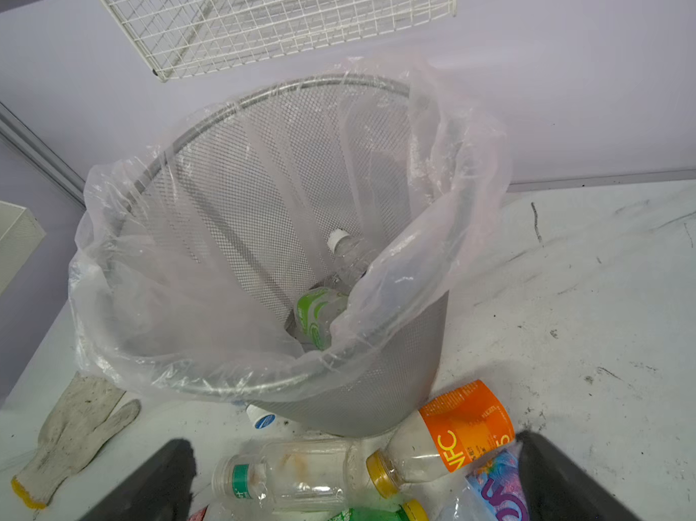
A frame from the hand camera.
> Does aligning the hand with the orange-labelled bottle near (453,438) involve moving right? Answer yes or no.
yes
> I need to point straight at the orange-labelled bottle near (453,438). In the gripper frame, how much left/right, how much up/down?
right by 10.1 cm; down by 20.3 cm
